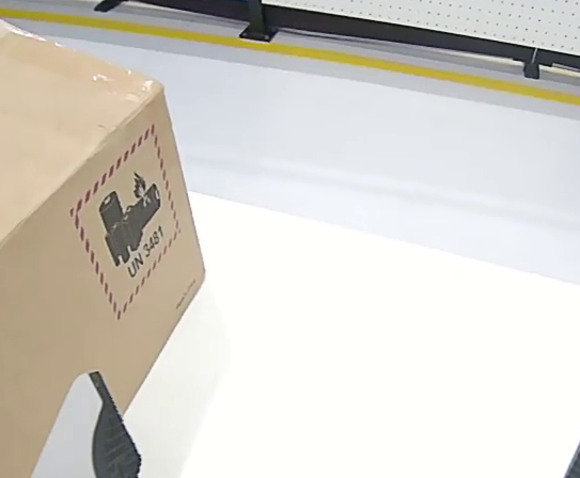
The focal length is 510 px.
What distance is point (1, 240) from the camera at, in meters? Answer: 0.25 metres
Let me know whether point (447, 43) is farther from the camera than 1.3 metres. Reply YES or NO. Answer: YES
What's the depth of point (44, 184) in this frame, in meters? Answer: 0.27 metres
